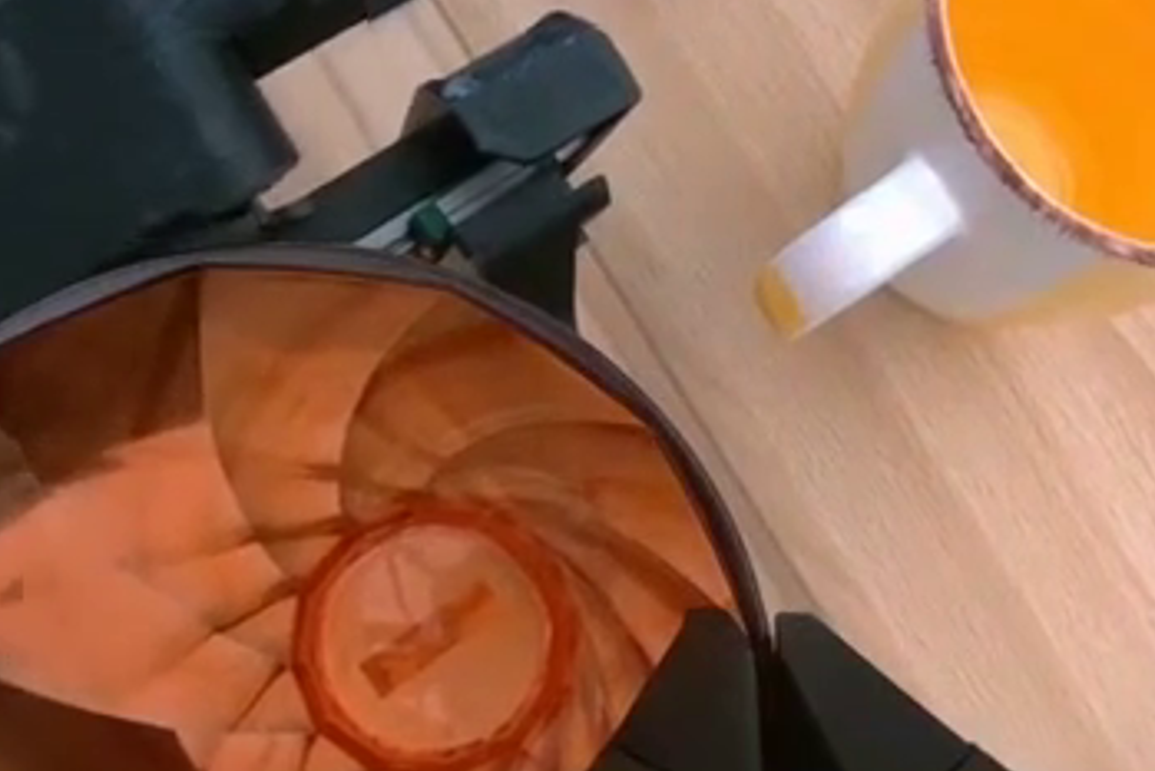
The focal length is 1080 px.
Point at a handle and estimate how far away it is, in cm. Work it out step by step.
Position in the image: (901, 216)
Opposite edges: (762, 310), (949, 185)
Size in the image = sqrt((949 - 762)^2 + (310 - 185)^2) = 225 px
Physical size ≈ 4.1 cm
Depth = focal length * physical size / size in the image = 1080 * 4.1 / 225 = 19.7 cm
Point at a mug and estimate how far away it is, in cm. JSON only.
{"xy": [1136, 84], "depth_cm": 21.5}
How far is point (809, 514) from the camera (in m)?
0.272
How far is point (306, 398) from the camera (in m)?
0.124
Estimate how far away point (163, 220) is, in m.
0.120
